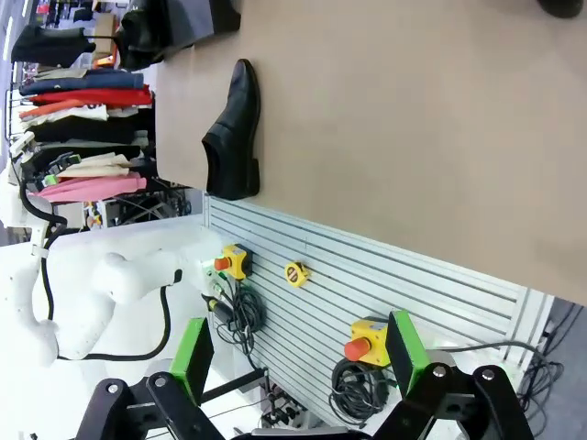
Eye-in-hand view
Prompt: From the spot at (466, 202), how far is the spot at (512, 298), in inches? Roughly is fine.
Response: 9

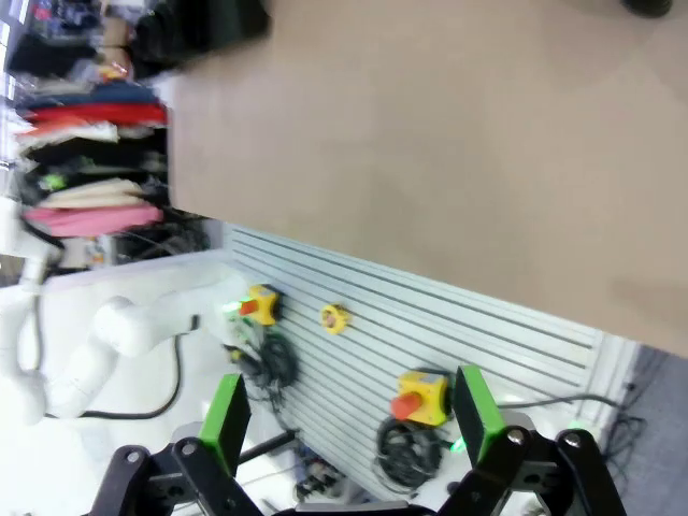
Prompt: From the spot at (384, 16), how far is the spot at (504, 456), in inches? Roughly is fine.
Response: 20

